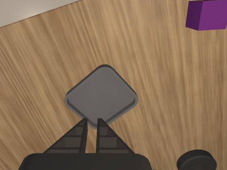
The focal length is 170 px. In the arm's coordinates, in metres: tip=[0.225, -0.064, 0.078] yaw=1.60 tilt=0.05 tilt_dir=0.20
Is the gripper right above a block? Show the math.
Block: pixel (208, 14)
Spot straight below the gripper: (96, 63)
Offset right in the picture: about 0.166 m
Offset up in the picture: about 0.090 m
Picture right, in the arm's axes = (cos(yaw), sin(yaw)) = (cos(1.60), sin(1.60)) = (-0.029, 1.000)
Picture up, in the arm's axes = (-sin(yaw), cos(yaw)) = (-1.000, -0.029)
Move = offset right * picture right + offset up * picture up = 0.166 * (-0.029, 1.000) + 0.090 * (-1.000, -0.029) = (-0.095, 0.163) m
New position = tip + move = (0.225, -0.064) + (-0.095, 0.163) = (0.130, 0.099) m
Length of the move = sqrt((-0.095)^2 + 0.163^2) = 0.189 m
Lined up (within 0.02 m)? 0.189 >= 0.02, so no
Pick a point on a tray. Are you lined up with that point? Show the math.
Tray: pixel (101, 96)
Spot straight below the gripper: (96, 63)
Offset right in the picture: about 0.009 m
Offset up in the picture: about -0.072 m
Picture right, in the arm's axes = (cos(yaw), sin(yaw)) = (cos(1.60), sin(1.60)) = (-0.029, 1.000)
Picture up, in the arm's axes = (-sin(yaw), cos(yaw)) = (-1.000, -0.029)
Move = offset right * picture right + offset up * picture up = 0.009 * (-0.029, 1.000) + (-0.072) * (-1.000, -0.029) = (0.072, 0.011) m
New position = tip + move = (0.225, -0.064) + (0.072, 0.011) = (0.297, -0.053) m
Length of the move = sqrt(0.072^2 + 0.011^2) = 0.073 m
Lined up (within 0.02 m)? 0.073 >= 0.02, so no
